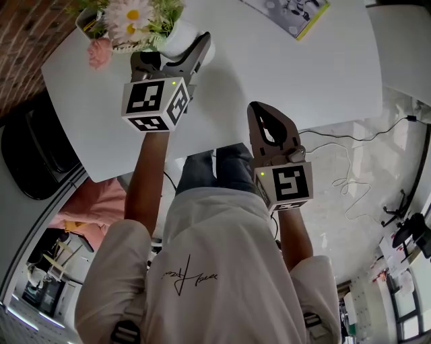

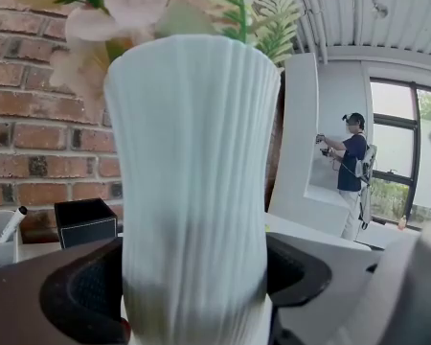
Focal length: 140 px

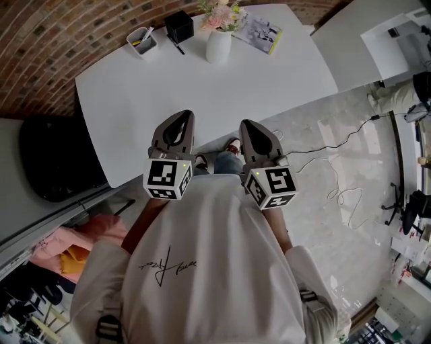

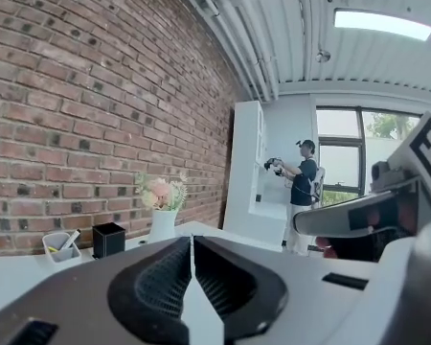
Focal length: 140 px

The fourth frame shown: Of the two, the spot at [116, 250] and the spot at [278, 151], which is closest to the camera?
the spot at [116, 250]

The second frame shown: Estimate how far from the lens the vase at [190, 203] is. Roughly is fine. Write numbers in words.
two inches

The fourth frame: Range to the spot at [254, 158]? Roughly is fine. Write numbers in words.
fifty-six inches

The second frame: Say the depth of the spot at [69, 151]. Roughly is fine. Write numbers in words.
eight inches

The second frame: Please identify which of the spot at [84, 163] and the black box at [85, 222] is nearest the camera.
the black box at [85, 222]

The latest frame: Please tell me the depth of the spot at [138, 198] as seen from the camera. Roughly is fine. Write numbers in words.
twenty-five inches

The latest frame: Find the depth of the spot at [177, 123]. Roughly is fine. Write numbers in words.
thirty-two inches

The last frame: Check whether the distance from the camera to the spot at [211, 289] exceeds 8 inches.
no

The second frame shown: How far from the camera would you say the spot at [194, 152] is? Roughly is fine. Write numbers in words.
two inches

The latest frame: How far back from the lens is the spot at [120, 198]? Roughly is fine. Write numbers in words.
twenty-one inches

